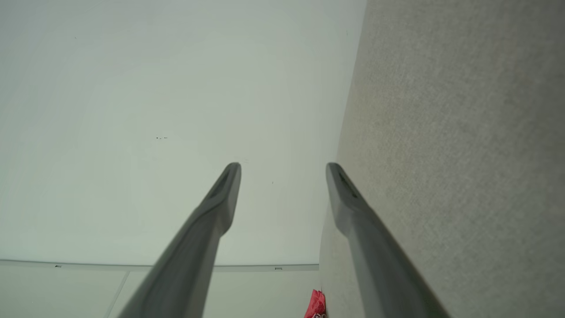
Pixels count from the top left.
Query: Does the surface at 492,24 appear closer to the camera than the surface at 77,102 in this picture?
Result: yes
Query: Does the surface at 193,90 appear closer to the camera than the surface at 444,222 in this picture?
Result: no
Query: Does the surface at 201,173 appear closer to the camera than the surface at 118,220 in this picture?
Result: yes
